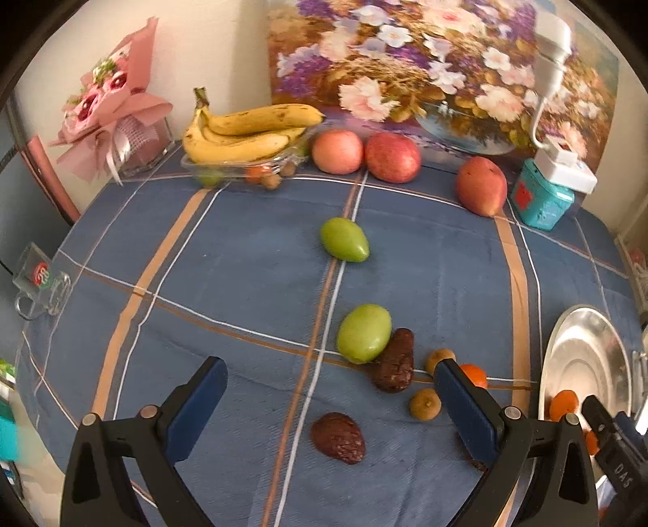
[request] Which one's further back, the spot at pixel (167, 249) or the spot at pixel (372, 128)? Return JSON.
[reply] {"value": "spot at pixel (372, 128)"}
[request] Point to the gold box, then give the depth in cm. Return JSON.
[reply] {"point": null, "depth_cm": null}
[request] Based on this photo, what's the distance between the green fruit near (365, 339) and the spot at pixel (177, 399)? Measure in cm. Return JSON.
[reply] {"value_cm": 14.0}
